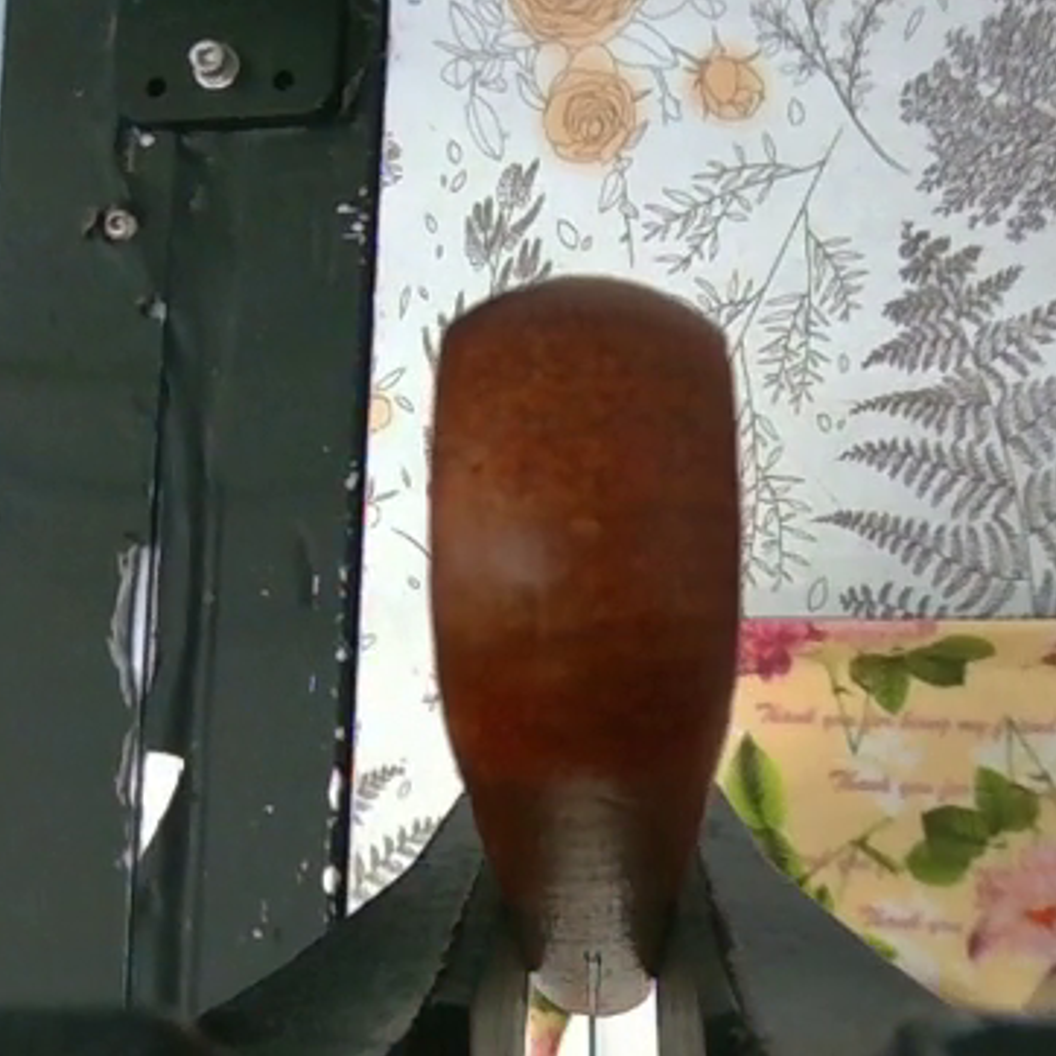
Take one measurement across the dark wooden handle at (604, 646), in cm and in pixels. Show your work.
Real span ≈ 1.6 cm
Endpoints: (433, 646), (736, 646)
Span in pixels = 736 − 433 = 303 px
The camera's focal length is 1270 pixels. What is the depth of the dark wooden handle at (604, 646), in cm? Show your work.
Distance from the camera = focal length × real span / span in pixels = 1270 × 1.6 / 303 = 6.7 cm
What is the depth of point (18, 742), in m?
0.37
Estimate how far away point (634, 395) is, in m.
0.06
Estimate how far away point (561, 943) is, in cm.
10.2
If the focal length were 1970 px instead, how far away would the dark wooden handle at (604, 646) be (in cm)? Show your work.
Distance from the camera = focal length × real span / span in pixels = 1970 × 1.6 / 303 = 10.4 cm
